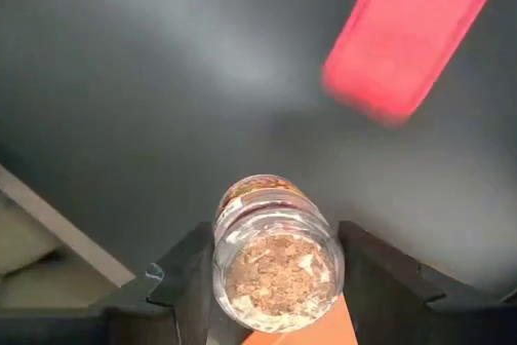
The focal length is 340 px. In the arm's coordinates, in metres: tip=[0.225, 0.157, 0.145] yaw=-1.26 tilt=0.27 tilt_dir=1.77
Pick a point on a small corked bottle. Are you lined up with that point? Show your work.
Small corked bottle: at (278, 257)
Where the gripper would land: (281, 239)
Offset right in the image ≈ 0.003 m
Offset up in the image ≈ 0.005 m, after correcting for the viewing angle (in raw pixels, the point is below the landing spot)
Image right, in the arm's axes = (cos(yaw), sin(yaw)) = (cos(-1.26), sin(-1.26)) = (0.306, -0.952)
Image up, in the arm's axes = (-sin(yaw), cos(yaw)) = (0.952, 0.306)
Move = offset right × image right + offset up × image up = 0.003 × (0.306, -0.952) + 0.005 × (0.952, 0.306) = (0.006, -0.001) m
Goal = tip + move = (0.225, 0.157) + (0.006, -0.001) = (0.231, 0.156) m
Distance to move = √(0.006² + (-0.001)²) = 0.006 m
Lined up (within 0.02 m)? 0.006 < 0.02, so yes
